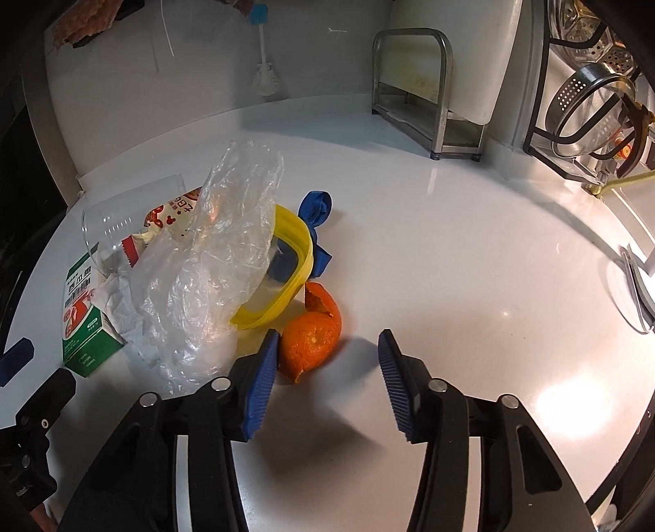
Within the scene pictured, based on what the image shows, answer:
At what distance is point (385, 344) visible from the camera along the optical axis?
10.3 cm

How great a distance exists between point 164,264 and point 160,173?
0.32m

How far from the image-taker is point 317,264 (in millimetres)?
153

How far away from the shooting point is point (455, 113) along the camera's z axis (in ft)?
0.69

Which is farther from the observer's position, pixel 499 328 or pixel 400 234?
pixel 400 234

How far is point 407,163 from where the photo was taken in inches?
10.01

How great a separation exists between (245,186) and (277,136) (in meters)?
0.30

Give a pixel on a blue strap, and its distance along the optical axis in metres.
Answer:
(315, 209), 0.164 metres

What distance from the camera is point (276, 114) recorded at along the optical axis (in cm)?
37.1

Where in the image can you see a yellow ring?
[295,246]

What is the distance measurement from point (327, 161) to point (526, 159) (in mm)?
258

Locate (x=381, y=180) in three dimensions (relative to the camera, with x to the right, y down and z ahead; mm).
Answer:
(51, -96, 229)

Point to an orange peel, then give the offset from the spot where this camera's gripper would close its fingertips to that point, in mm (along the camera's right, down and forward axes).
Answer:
(311, 340), offset (-9, -9, -18)

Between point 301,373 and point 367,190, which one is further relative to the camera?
point 367,190

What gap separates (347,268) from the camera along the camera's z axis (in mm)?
161

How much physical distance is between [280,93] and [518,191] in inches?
15.74

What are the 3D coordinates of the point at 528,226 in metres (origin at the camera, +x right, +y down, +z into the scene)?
(0.197, -0.052, 0.186)

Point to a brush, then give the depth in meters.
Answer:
(266,78), 0.310 meters

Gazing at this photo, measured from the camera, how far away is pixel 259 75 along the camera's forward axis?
0.31m

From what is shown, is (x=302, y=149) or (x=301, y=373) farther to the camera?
(x=302, y=149)

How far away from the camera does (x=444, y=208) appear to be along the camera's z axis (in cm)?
20.0

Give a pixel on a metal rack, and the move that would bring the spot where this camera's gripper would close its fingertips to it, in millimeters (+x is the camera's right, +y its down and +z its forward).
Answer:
(414, 82), offset (113, -300, 116)
